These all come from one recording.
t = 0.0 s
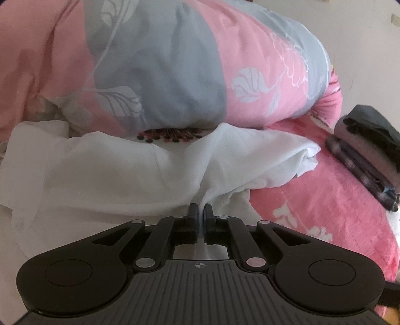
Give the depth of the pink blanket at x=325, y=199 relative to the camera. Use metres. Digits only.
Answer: 0.224
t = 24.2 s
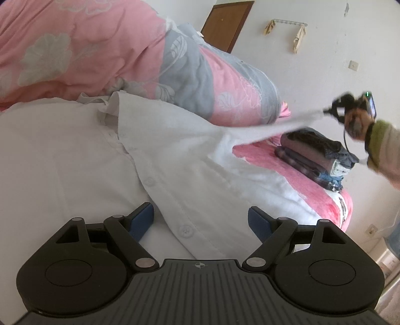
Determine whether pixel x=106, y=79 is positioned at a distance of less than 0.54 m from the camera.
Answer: Yep.
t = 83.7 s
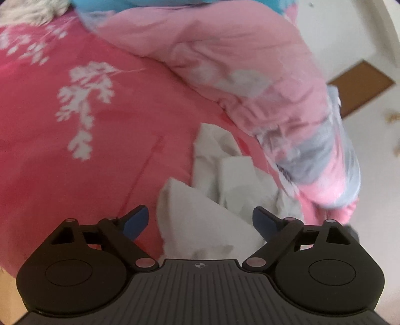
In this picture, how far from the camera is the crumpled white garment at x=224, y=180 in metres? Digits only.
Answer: 0.256
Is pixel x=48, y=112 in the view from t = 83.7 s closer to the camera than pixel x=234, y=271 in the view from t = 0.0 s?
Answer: Nope.
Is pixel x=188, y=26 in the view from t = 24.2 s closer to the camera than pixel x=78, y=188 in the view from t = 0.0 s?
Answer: Nope.
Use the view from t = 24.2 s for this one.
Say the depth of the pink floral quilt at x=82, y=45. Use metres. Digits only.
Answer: 0.221
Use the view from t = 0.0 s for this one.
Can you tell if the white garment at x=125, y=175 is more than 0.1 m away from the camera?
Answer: Yep.
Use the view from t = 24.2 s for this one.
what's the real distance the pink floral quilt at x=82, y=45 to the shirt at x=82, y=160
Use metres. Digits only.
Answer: 0.222
